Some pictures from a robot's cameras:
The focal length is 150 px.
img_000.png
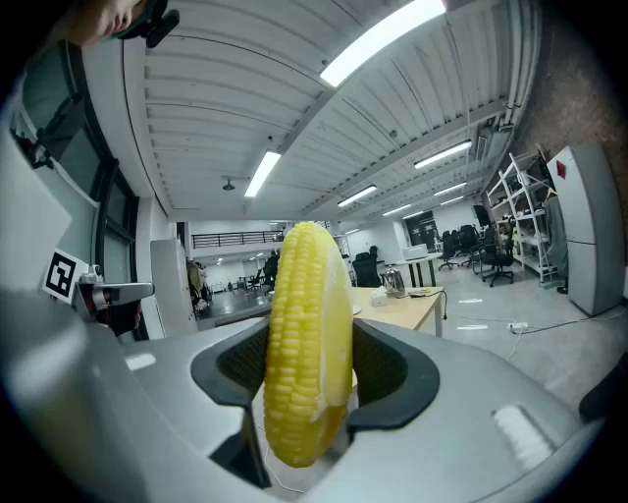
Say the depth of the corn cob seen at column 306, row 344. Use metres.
around 0.06 metres
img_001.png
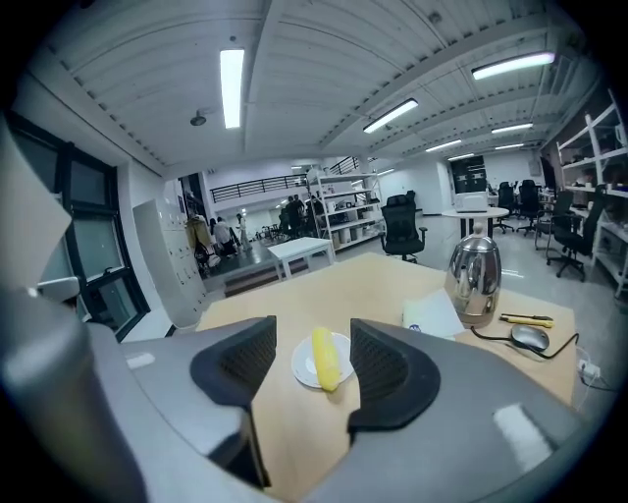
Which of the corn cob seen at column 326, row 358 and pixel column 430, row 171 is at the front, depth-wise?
the corn cob seen at column 326, row 358
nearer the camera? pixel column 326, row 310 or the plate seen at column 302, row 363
the plate seen at column 302, row 363
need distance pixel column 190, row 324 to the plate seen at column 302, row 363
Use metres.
around 2.41 metres
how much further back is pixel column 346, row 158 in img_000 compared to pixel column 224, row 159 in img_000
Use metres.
around 0.66 metres
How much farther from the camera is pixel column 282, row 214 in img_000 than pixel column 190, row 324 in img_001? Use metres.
2.77 metres
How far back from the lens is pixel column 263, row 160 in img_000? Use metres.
around 1.67 metres
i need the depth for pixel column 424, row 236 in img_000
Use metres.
around 4.83 metres
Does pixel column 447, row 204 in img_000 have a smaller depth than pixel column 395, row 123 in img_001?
no
